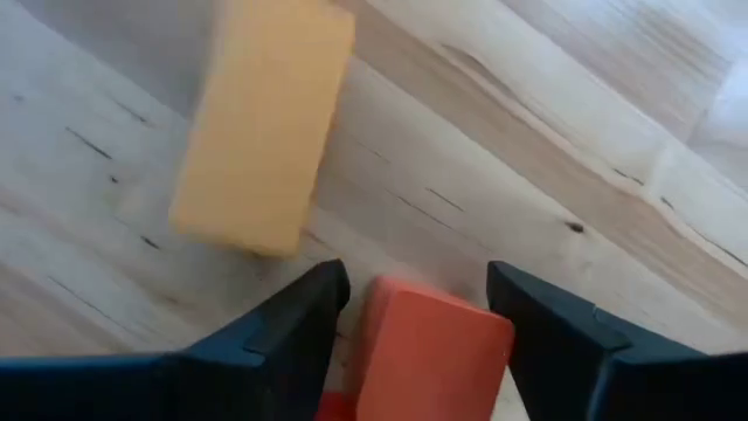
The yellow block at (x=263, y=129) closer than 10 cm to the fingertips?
Yes
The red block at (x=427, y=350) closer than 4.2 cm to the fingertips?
Yes
